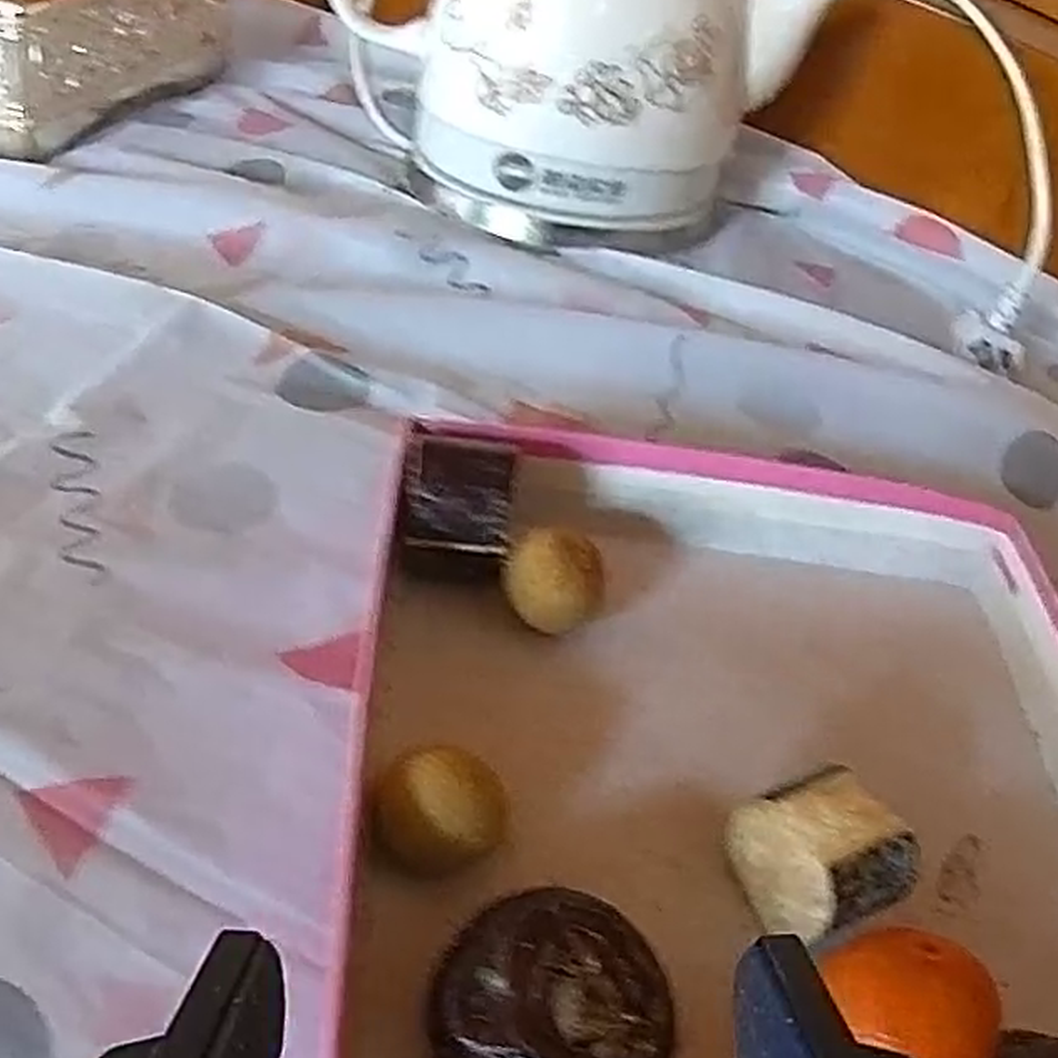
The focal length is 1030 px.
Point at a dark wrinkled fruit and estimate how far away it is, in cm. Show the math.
Position in the image: (551, 1003)
Edge pixels: (427, 1006), (675, 1006)
Span in the image = 675 - 427 = 248 px
Real span ≈ 4.3 cm
Distance = focal length * real span / span in the image = 1030 * 4.3 / 248 = 17.9 cm
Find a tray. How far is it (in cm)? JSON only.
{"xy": [904, 675], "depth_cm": 26.8}
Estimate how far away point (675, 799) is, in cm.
22.9
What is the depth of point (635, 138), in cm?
38.0
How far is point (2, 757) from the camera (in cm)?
20.7
